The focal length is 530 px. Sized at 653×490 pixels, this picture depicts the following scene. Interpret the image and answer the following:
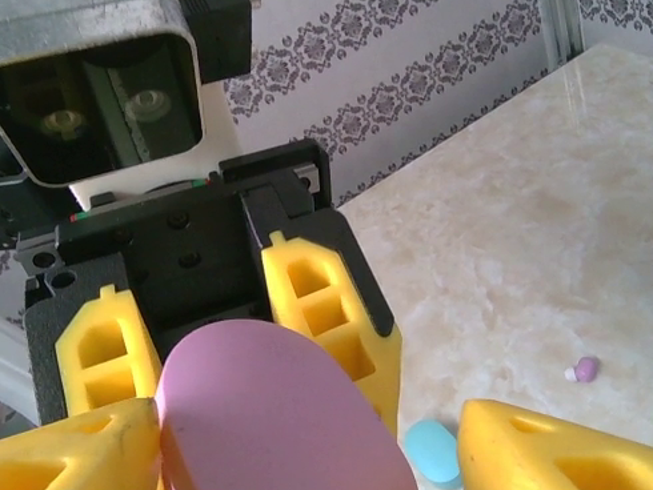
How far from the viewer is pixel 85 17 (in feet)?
0.310

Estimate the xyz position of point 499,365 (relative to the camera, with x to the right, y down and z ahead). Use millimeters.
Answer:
(163, 114, 505)

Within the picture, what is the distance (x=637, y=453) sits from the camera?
0.236ft

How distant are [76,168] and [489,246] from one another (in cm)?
54.7

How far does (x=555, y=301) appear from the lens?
20.68 inches

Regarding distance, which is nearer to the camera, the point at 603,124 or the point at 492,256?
the point at 492,256

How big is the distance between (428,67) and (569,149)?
0.248m

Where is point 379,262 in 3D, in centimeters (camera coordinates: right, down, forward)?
(6.6, 2.2, 66.7)

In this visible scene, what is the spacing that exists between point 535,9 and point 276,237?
82.2 centimetres

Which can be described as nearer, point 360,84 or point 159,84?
point 159,84

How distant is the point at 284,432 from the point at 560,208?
1.916 ft

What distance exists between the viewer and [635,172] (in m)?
0.593

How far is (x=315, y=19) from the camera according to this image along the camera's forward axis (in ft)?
2.271

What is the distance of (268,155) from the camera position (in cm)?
16.6

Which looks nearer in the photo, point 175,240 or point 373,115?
point 175,240

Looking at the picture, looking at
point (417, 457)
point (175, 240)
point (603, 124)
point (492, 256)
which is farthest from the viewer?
point (603, 124)

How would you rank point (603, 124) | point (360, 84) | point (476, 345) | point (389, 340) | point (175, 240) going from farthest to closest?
point (360, 84)
point (603, 124)
point (476, 345)
point (175, 240)
point (389, 340)

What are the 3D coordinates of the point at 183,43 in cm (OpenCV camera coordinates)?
(-2.9, -4.0, 10.2)

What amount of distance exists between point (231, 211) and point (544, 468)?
0.109 metres

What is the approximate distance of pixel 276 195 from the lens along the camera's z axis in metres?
0.150

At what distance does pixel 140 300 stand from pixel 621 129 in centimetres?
66.4

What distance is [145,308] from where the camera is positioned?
0.527ft

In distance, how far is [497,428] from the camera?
80 millimetres
